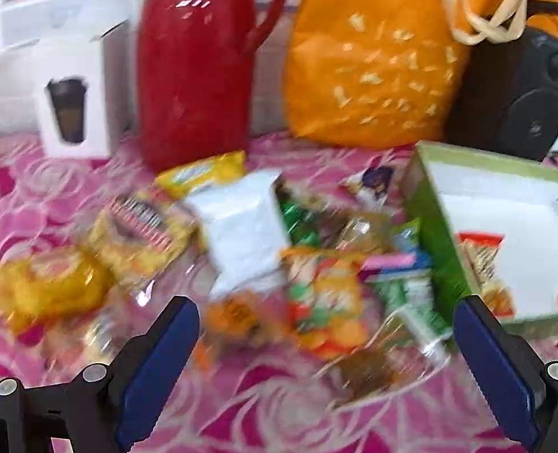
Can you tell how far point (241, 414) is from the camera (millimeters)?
Around 214mm.
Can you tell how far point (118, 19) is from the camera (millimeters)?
Around 344mm.
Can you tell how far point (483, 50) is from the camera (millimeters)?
Around 352mm.
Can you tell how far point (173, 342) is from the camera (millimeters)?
Around 94mm.
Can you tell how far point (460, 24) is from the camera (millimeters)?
Around 312mm.
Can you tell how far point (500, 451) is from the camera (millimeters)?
Around 195mm.
